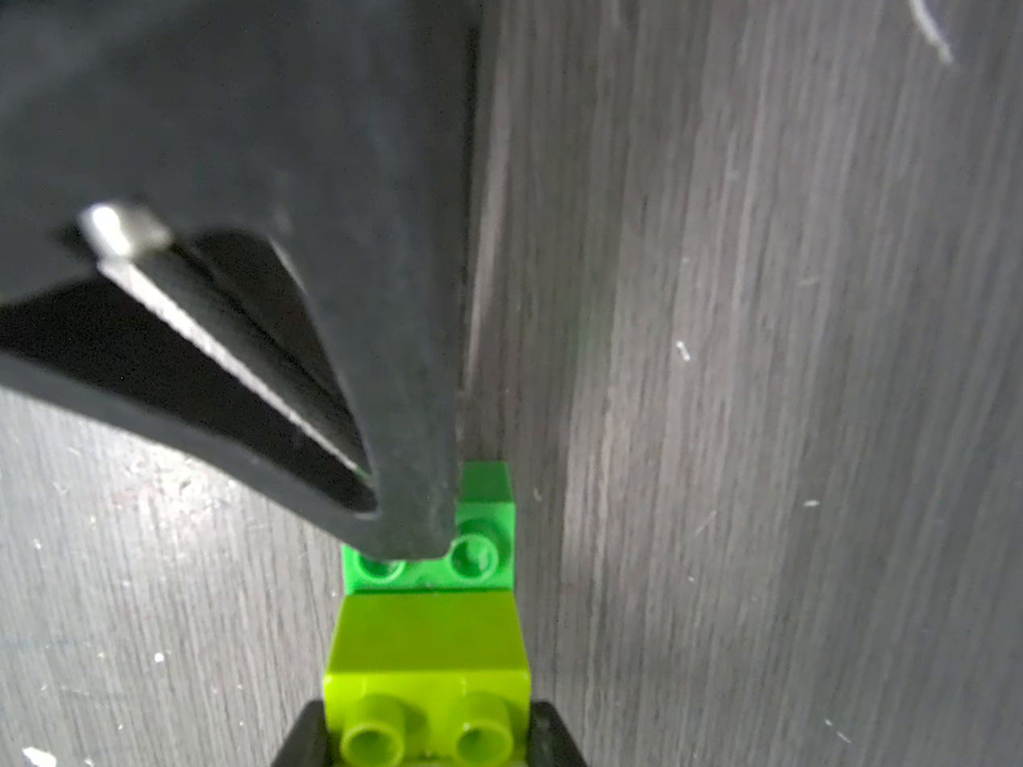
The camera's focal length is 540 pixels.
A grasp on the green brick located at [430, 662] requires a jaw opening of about 3.2 centimetres.
